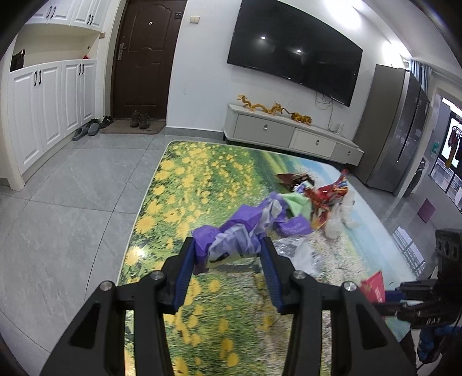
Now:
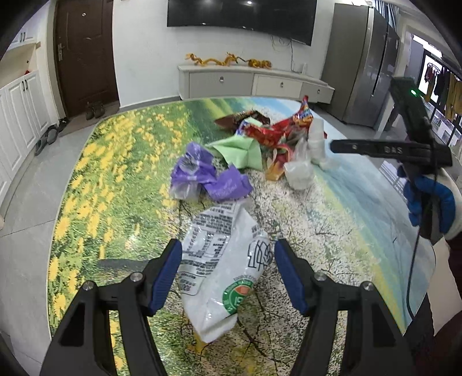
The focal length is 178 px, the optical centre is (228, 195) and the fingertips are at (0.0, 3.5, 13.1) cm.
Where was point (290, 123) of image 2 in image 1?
[331, 190]
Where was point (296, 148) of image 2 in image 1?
[332, 209]
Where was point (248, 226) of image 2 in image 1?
[308, 253]
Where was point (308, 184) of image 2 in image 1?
[338, 235]
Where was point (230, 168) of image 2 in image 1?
[299, 216]
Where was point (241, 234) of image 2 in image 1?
[302, 257]
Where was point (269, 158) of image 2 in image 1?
[315, 213]
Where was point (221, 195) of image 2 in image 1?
[292, 232]
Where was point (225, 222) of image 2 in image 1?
[292, 248]
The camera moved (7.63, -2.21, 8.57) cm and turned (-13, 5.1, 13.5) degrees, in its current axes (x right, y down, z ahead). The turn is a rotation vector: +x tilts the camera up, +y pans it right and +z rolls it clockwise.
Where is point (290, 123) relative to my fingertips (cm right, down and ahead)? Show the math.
Same point in image 1: (331, 190)
Lens distortion: too large to triangulate
Depth ≈ 25.6 cm
Right of the camera ≈ 9.8 cm
Down from the camera ≈ -11.4 cm
From the fingertips = (right, down, depth) − fingertips = (9.8, -11.4, 25.6) − (0.0, 3.5, 13.1) = (9.8, -14.9, 12.5) cm
Is that point where the fingertips would close? no
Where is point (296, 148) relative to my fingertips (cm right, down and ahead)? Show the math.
Same point in image 1: (332, 209)
Lens distortion: too large to triangulate
Depth ≈ 23.7 cm
Right of the camera ≈ 9.7 cm
Down from the camera ≈ -6.7 cm
From the fingertips = (right, down, depth) − fingertips = (9.7, -6.7, 23.7) − (0.0, 3.5, 13.1) = (9.7, -10.2, 10.6) cm
Is that point where the fingertips would close? no
